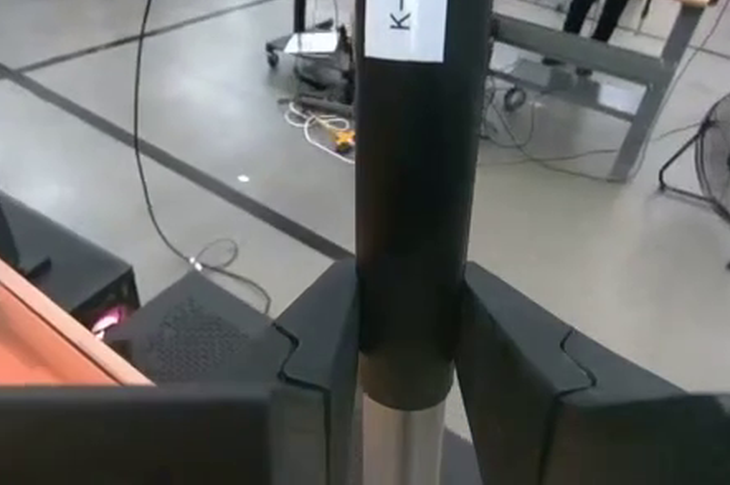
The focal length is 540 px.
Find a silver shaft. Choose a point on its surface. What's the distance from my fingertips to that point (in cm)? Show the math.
Where the fingertips would meet: pixel (415, 283), depth ≈ 10.9 cm
Silver shaft: pixel (403, 433), depth ≈ 9.9 cm
Ahead = object depth − fingertip depth = 9.9 − 10.9 = -1.0 cm
Right of the fingertips ≈ -0.3 cm
Down from the fingertips ≈ 2.6 cm
Straight-line distance = √(ahead² + right² + down²) = √((-1.0)² + (-0.3)² + 2.6²) = 2.8 cm
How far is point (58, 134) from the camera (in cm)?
230.7
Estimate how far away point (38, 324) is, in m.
0.441
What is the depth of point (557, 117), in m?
2.788
